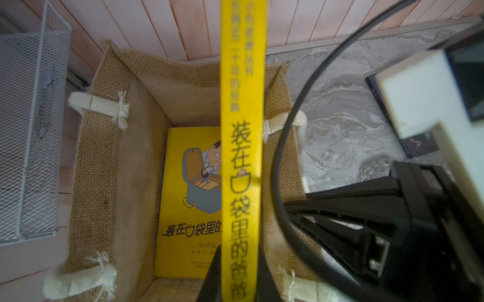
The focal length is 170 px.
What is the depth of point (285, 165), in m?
0.150
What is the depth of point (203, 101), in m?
0.229
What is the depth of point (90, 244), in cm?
13.9
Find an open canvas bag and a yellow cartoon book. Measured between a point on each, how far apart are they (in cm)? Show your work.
Open canvas bag: at (96, 169), depth ≈ 15.8 cm
Yellow cartoon book: at (242, 146), depth ≈ 5.1 cm
Offset in the image plane ≈ 13.3 cm
Depth offset = 15.8 − 5.1 = 10.7 cm
Distance = √(offset in the image plane² + depth offset²) = √(13.3² + 10.7²) = 17.1 cm
